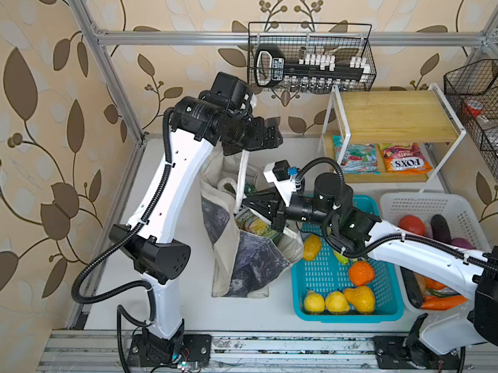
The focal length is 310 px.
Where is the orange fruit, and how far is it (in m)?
(361, 273), 0.821 m
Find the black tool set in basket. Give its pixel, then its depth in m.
(312, 73), 0.852 m
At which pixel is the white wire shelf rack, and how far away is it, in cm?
(373, 133), 77.6 cm
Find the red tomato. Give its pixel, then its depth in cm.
(411, 221), 93.6 cm
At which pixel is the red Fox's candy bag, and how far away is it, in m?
(399, 157), 0.914 m
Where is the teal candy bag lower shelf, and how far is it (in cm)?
(358, 159), 91.0 cm
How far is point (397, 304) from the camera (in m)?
0.736
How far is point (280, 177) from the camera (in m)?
0.596
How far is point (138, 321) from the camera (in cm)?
65.0
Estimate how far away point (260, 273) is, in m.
0.768
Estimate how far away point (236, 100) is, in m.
0.572
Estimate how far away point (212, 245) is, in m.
0.816
